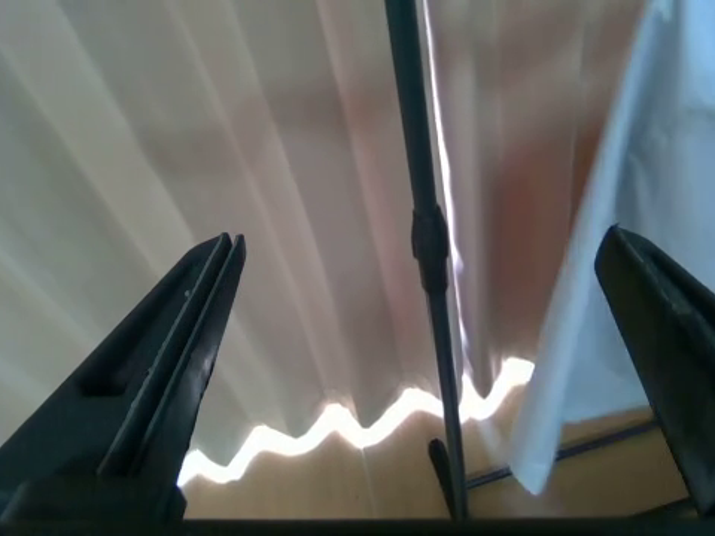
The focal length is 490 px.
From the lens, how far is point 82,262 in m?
0.765

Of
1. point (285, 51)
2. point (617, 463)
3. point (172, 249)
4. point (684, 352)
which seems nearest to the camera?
point (684, 352)

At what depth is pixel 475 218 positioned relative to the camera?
2.674ft

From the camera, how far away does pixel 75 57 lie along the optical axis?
1.843ft

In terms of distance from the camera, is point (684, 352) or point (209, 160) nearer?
point (684, 352)

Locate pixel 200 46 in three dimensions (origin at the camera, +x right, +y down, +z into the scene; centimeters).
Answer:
(-18.8, -26.6, 59.2)

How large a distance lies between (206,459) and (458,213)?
0.855 m

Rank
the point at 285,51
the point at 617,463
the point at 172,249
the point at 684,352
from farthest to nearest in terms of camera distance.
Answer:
the point at 617,463, the point at 172,249, the point at 285,51, the point at 684,352

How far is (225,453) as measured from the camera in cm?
119.3

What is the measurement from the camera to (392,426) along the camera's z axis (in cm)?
118.0

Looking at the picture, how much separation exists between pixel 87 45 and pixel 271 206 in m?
0.308

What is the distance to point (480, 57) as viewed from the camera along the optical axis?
63.1 cm

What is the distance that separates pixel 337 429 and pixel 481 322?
46.1 centimetres

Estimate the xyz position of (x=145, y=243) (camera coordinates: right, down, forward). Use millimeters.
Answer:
(-330, -39, 772)

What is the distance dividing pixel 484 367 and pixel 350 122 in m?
0.682

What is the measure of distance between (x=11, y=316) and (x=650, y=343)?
937 mm

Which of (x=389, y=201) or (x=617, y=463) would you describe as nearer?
(x=389, y=201)

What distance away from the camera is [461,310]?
3.189ft

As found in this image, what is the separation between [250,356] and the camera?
38.41 inches

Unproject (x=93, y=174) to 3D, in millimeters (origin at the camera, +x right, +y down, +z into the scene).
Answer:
(-361, -128, 682)

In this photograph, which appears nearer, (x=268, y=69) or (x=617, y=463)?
(x=268, y=69)

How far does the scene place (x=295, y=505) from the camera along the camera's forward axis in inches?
43.62

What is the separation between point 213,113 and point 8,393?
2.277 feet
